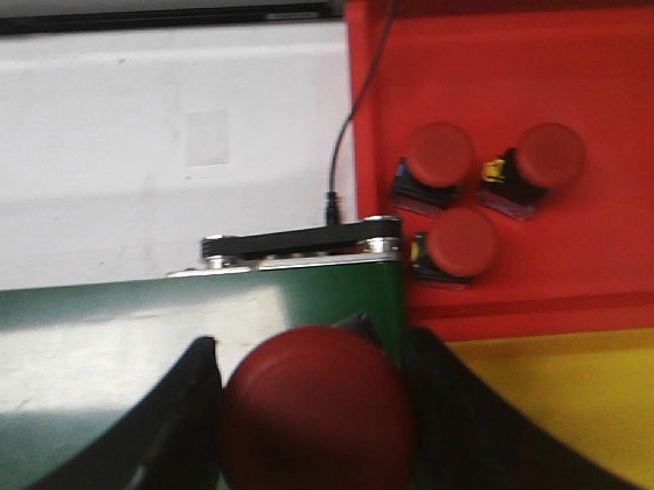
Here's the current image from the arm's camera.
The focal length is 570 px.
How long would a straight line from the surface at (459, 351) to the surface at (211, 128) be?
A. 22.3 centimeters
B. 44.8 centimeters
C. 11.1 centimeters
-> A.
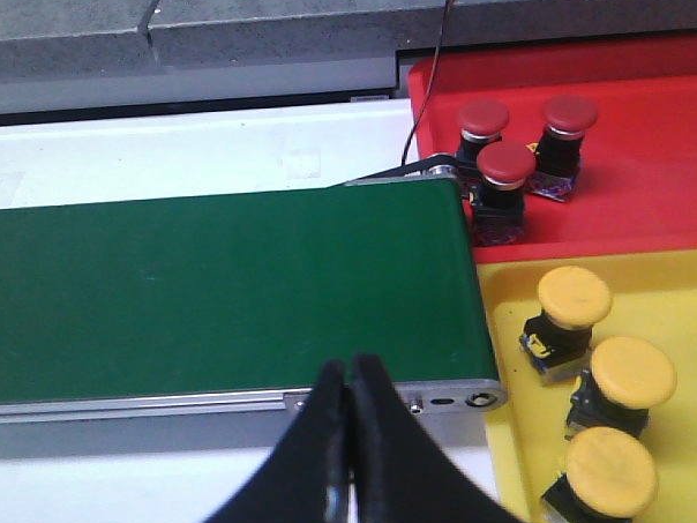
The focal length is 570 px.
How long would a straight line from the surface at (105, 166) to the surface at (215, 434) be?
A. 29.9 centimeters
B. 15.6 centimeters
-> A.
